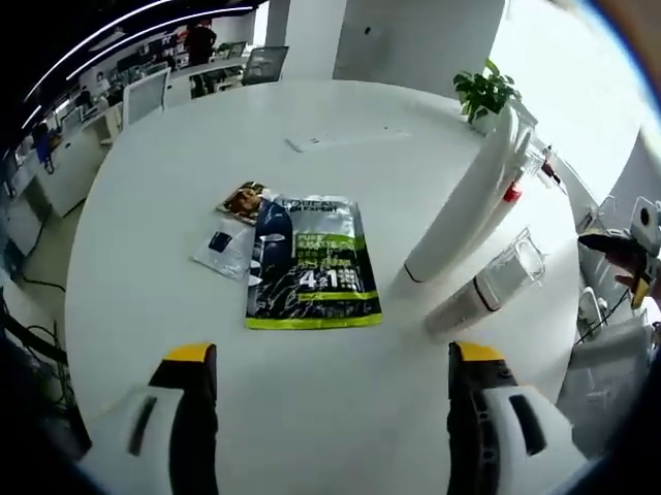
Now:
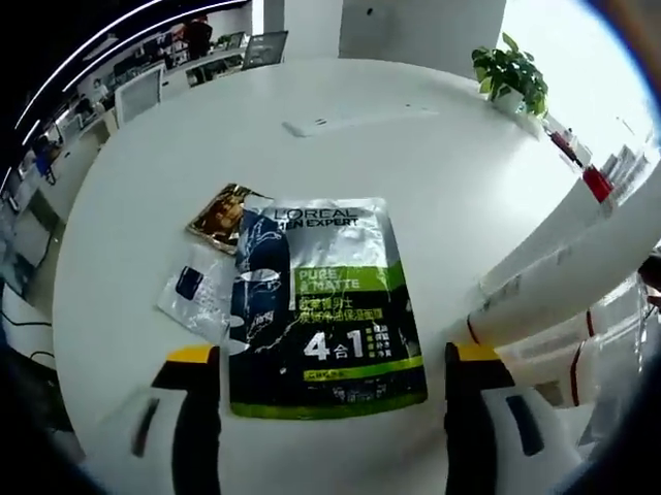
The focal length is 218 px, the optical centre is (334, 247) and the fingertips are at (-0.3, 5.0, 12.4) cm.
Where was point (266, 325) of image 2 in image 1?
[275, 267]
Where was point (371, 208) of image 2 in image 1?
[346, 202]
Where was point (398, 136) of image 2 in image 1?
[374, 154]
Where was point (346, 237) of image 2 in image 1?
[329, 218]
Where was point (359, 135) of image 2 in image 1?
[344, 152]
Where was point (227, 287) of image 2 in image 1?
[249, 244]
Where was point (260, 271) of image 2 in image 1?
[272, 235]
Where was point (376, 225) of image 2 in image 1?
[349, 212]
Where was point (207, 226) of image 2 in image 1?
[232, 207]
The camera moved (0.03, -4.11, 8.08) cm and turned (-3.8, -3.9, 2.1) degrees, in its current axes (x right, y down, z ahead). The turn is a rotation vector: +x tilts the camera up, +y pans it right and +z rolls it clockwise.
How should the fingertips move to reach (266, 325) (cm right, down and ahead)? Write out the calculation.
Same point in image 1: (275, 267)
Lens distortion: too large to triangulate
Estimated depth ≈ 12.1 cm
Right of the camera ≈ -4.1 cm
Down from the camera ≈ 4.7 cm
Offset = (right, down, depth) - fingertips = (-4.1, 4.7, 12.1) - (-0.3, 5.0, 12.4) = (-3.8, -0.3, -0.3) cm
Between the fingers? maybe
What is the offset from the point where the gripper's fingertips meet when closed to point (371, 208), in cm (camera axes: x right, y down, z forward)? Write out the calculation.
Same point in image 1: (346, 202)
Lens distortion: small
Without the rotation = (346, 202) rotated by (3.8, 3.9, -2.1) degrees = (359, 186)
Parallax in y = 186 - 208 = -22 px
Pixels from centre = 186 - 247 = -61 px
Depth = (focal length × move down - pixels from centre × move ahead) / parallax = (218 × (-4.11) - (-61) × 8.08) / (-22) = (-895.98 - (-492.88)) / (-22) = -403.1 / (-22) = 18.3 cm
Right of the camera = (x - centre x) × depth / focal length = (371 - 334) × 18.3 / 218 = 3.1 cm
Down from the camera = (y - centre y) × depth / focal length = (208 - 247) × 18.3 / 218 = -3.3 cm
Offset = (right, down, depth) - fingertips = (3.1, -3.3, 18.3) - (-0.3, 5.0, 12.4) = (3.4, -8.3, 5.9) cm
Between the fingers? no
